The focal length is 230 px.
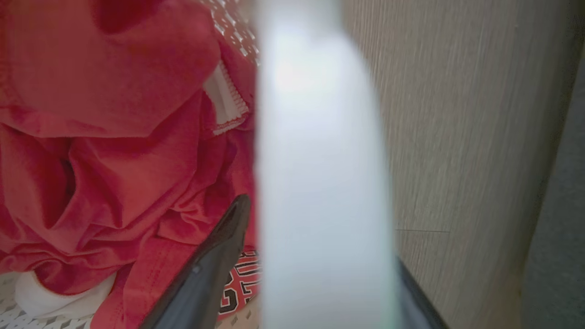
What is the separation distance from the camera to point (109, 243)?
0.133 meters

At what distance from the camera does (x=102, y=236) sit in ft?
0.404

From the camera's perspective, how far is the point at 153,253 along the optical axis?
13.0cm

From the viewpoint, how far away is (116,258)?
134 mm

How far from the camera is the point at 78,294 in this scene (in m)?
0.129

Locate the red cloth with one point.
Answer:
(114, 137)

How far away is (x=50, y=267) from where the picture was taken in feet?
0.418

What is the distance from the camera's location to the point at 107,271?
13.6 centimetres
